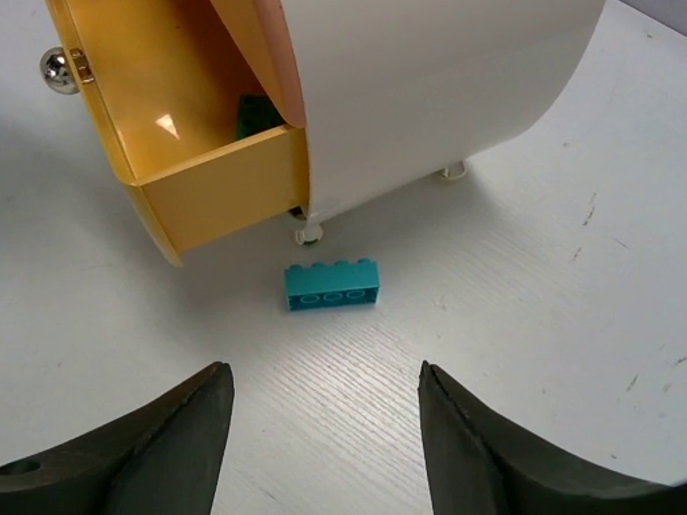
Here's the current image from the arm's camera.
If a scanner read this picture from top to bottom, which of the small shiny knob at pixel 58,76 or the teal lego at pixel 318,284 would get scanned first? the small shiny knob
Pulling a string tight with the small shiny knob at pixel 58,76 as the anchor and the teal lego at pixel 318,284 as the far end, which way does it stretch in the image, right or left? right
To reach the teal lego at pixel 318,284 starting at the small shiny knob at pixel 58,76, which would be the wrong way to move in the image, left or right? left
Which half of the photo, right or left, would you crop off to get rid of the part of the yellow drawer at pixel 162,76? left
